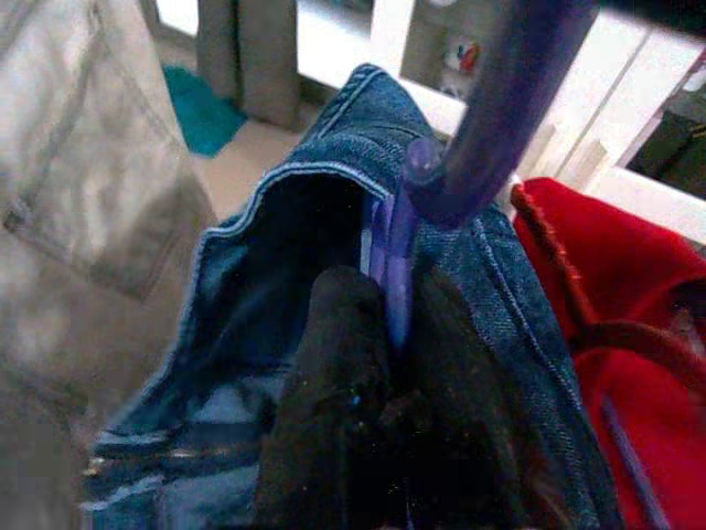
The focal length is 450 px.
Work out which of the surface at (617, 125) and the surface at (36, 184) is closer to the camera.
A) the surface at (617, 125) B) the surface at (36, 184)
B
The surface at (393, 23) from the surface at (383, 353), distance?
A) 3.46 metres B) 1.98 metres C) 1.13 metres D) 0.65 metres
D
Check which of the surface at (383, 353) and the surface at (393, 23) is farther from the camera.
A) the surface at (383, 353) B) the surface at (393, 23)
B
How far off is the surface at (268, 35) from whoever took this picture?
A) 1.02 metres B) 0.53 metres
A
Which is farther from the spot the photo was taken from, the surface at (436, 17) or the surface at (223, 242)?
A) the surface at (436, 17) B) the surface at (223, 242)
A
